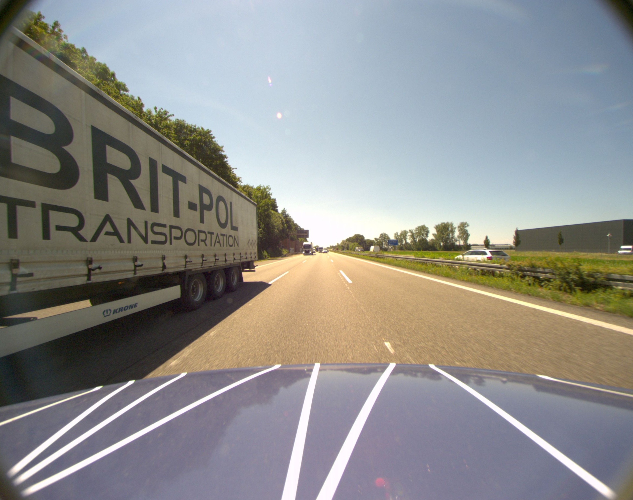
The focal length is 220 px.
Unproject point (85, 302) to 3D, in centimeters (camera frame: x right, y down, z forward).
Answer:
(-371, 79, 355)

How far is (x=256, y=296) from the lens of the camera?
8123mm

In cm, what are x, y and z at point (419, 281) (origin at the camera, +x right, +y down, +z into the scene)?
(493, 141, 1075)

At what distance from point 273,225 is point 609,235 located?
280 ft

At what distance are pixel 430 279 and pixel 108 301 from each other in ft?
39.9

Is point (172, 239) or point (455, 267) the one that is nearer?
point (172, 239)

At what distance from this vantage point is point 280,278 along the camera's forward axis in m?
13.0

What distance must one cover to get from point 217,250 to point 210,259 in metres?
0.55

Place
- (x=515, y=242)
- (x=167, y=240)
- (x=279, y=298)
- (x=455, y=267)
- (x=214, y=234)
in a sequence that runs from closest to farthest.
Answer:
(x=167, y=240)
(x=214, y=234)
(x=279, y=298)
(x=455, y=267)
(x=515, y=242)

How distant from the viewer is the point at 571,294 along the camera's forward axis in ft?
22.9

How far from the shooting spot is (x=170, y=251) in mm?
4801

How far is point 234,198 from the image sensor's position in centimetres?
860

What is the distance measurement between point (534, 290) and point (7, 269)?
42.0 ft

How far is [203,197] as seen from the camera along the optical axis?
6240 millimetres

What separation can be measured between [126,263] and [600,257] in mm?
77285

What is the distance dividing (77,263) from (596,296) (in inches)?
438

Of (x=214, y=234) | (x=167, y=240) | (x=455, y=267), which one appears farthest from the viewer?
(x=455, y=267)

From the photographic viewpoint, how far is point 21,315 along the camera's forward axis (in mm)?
2856

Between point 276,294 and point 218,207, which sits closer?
point 218,207

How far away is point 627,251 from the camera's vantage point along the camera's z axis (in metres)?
53.6

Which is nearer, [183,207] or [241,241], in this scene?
[183,207]

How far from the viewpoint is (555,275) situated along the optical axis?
731 centimetres

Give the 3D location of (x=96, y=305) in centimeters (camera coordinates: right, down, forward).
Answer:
(-365, 86, 366)
